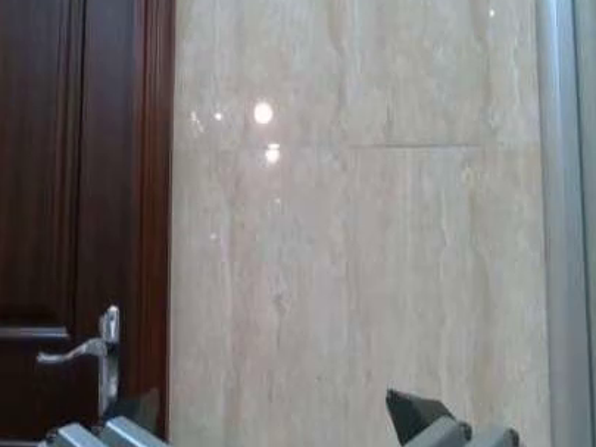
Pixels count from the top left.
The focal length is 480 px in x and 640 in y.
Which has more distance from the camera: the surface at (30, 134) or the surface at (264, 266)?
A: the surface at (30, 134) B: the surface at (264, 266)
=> A
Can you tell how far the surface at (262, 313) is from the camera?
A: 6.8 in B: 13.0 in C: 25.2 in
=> C
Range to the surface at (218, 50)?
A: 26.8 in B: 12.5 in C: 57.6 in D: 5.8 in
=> A
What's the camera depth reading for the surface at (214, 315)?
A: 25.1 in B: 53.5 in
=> A
